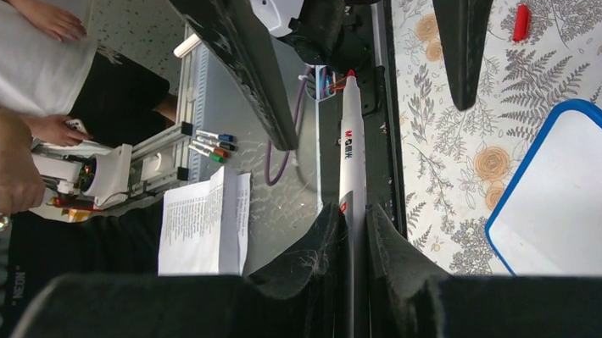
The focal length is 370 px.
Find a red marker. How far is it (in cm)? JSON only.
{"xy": [522, 22], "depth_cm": 41.8}
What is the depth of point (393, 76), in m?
0.522
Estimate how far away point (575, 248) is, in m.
0.260
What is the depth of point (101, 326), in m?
0.031
